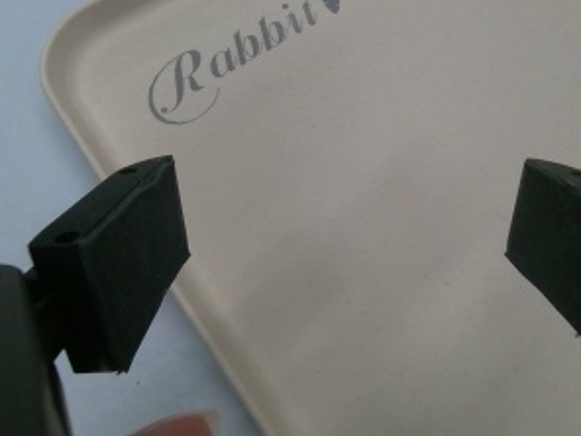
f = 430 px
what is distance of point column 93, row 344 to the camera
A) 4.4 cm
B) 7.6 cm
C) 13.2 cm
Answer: B
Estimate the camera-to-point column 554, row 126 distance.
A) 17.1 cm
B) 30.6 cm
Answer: A
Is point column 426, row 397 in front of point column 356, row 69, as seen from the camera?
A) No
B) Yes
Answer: B
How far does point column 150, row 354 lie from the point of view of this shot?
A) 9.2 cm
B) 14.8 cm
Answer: B
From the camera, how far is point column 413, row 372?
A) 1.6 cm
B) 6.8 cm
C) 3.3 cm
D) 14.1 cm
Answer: D
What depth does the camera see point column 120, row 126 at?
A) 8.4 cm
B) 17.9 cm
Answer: B
